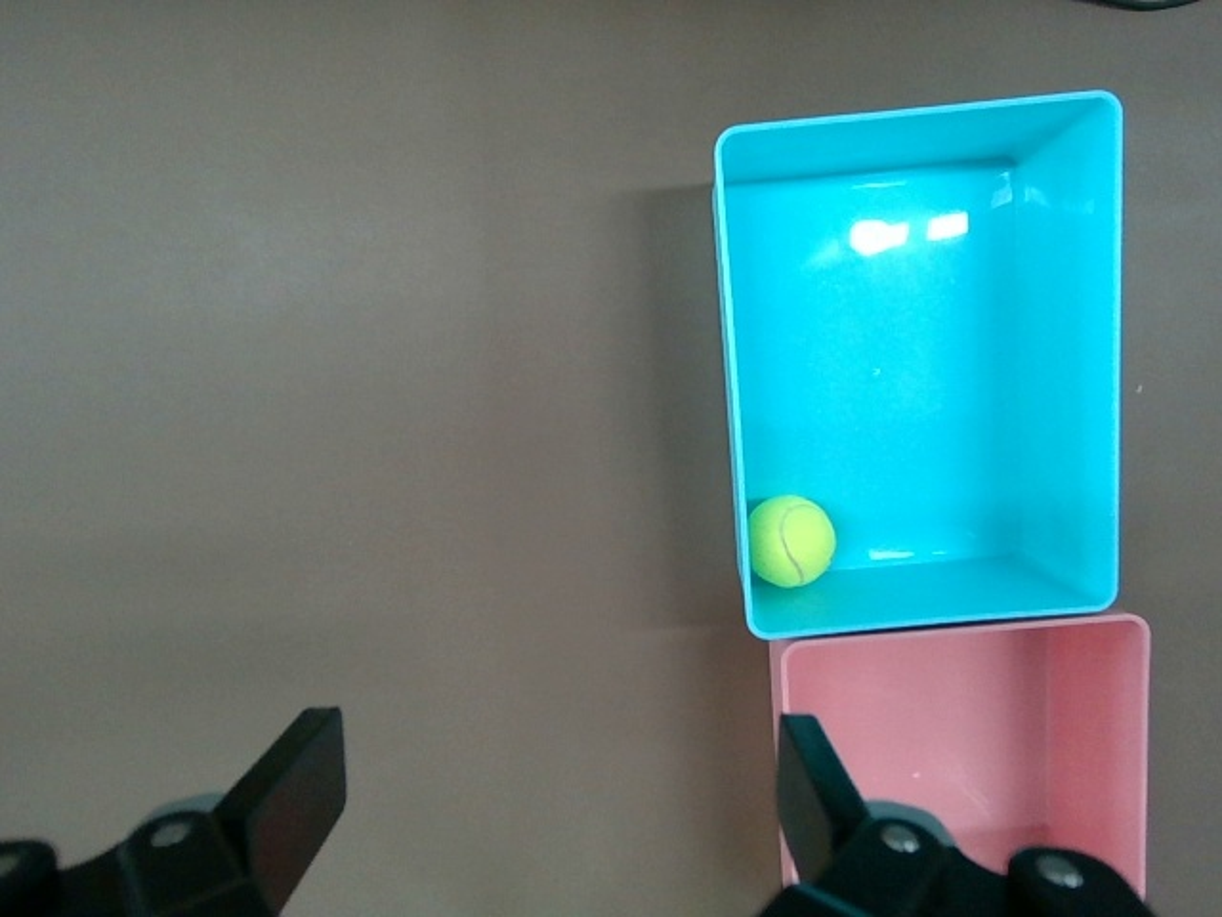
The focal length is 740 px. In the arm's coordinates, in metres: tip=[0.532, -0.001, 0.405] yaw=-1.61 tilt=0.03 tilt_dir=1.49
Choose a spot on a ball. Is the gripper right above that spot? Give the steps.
Ball: pixel (791, 539)
Spot straight below the gripper: (613, 477)
Error right in the picture ≈ 0.124 m
Error up in the picture ≈ -0.037 m
Picture right, in the arm's axes = (cos(yaw), sin(yaw)) = (cos(-1.61), sin(-1.61)) = (-0.039, -0.999)
Picture up, in the arm's axes = (-sin(yaw), cos(yaw)) = (0.999, -0.039)
Move = error right × picture right + error up × picture up = 0.124 × (-0.039, -0.999) + (-0.037) × (0.999, -0.039) = (-0.042, -0.122) m
New position = tip + move = (0.532, -0.001) + (-0.042, -0.122) = (0.490, -0.123) m
Distance to move = √((-0.042)² + (-0.122)²) = 0.129 m
Lined up (within 0.02 m)? 0.129 ≥ 0.02, so no
